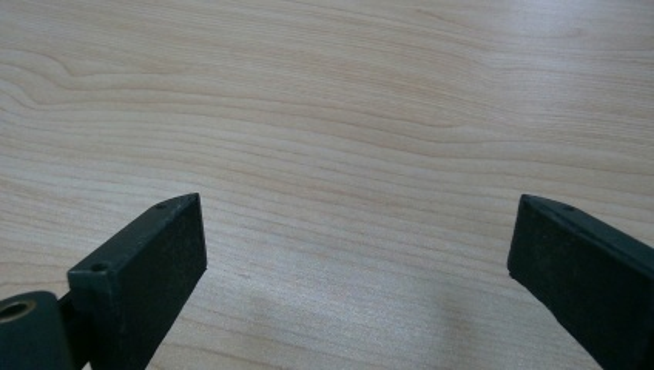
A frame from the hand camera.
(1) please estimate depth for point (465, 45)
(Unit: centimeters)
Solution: 19.6
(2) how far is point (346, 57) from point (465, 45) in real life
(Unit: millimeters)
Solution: 70
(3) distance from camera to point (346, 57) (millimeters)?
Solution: 195
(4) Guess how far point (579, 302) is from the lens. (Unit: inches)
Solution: 2.8
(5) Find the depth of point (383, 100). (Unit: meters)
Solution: 0.175
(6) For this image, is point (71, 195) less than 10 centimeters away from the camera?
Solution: nope
